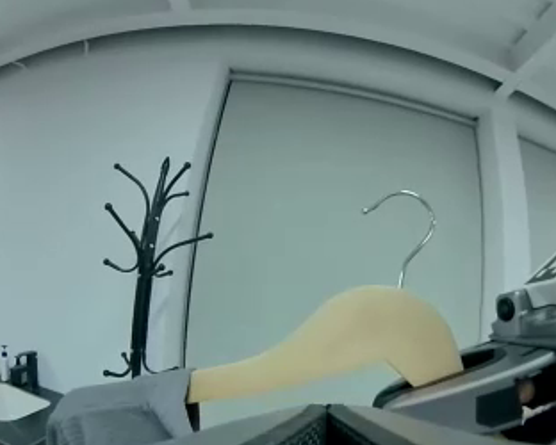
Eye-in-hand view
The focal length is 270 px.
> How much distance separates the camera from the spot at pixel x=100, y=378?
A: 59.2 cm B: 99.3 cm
B
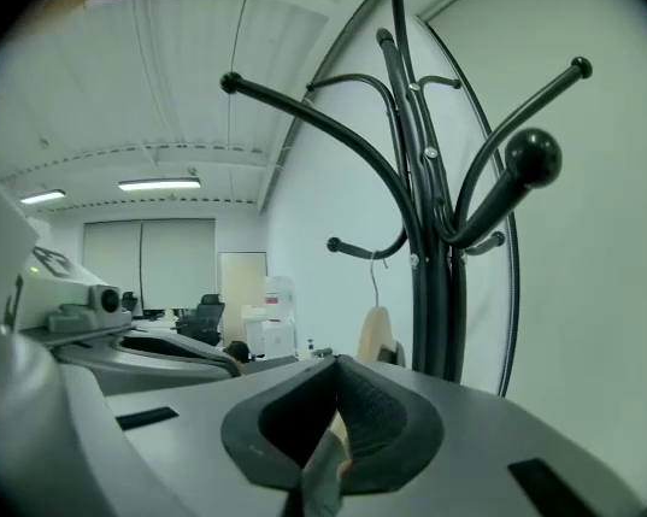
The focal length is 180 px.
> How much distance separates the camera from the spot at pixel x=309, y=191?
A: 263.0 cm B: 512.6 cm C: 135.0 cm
C
